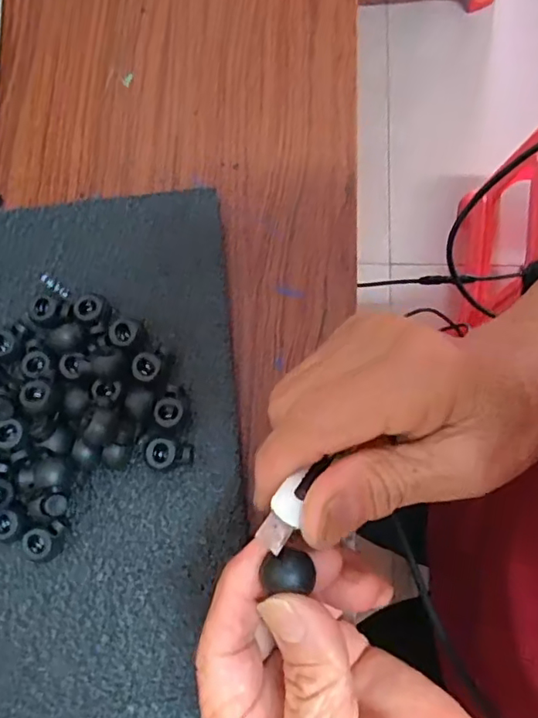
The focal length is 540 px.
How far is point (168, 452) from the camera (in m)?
0.248
